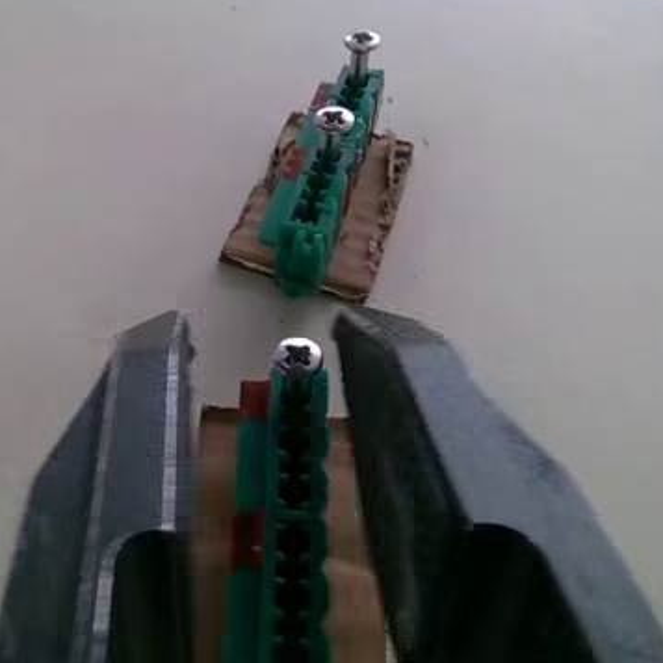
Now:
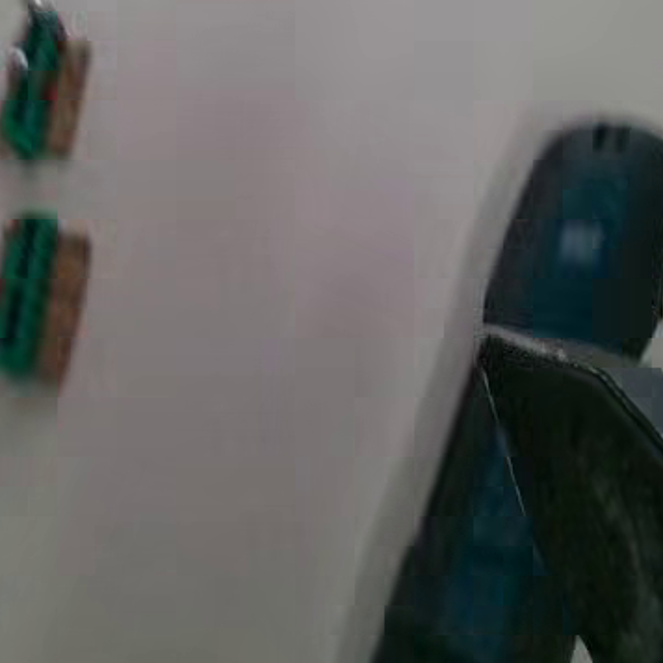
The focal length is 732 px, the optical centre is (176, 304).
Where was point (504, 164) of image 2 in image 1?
out of view
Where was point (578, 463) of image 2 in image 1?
on the gripper
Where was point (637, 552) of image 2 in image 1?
on the gripper
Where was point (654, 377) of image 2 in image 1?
on the gripper
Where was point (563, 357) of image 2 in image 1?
on the gripper
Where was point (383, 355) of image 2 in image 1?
out of view
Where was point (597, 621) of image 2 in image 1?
on the gripper
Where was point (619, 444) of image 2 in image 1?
on the gripper
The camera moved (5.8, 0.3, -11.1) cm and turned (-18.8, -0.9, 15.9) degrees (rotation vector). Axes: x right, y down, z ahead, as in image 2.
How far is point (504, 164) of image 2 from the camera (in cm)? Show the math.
Same point in image 1: out of view, so can't triangulate
Estimated depth: about 19.9 cm
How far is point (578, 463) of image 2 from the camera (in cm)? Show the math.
Same point in image 1: it moves with the camera, so can't triangulate
Estimated depth: about 7.8 cm
